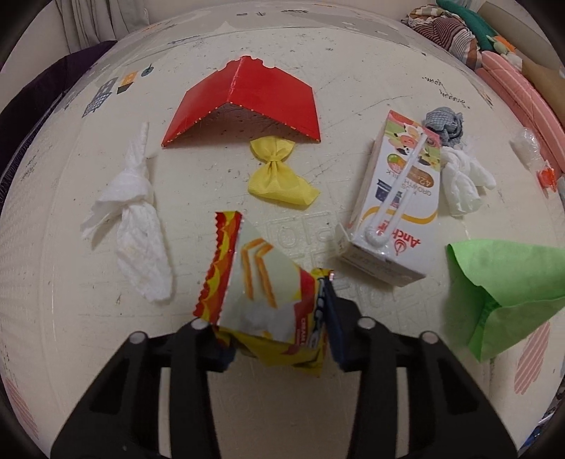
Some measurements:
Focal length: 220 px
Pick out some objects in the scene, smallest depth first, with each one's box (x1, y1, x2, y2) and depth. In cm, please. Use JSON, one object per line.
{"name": "white drink carton", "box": [336, 111, 441, 286], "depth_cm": 10.0}
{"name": "white crumpled tissue", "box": [81, 123, 172, 301], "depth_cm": 11.7}
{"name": "white crumpled tissue", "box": [441, 147, 496, 216], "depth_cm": 13.6}
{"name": "yellow fabric bow", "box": [248, 136, 320, 205], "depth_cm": 14.4}
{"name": "red folded cardboard", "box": [162, 56, 321, 147], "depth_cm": 15.4}
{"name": "gray crumpled cloth", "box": [423, 107, 463, 148], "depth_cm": 16.8}

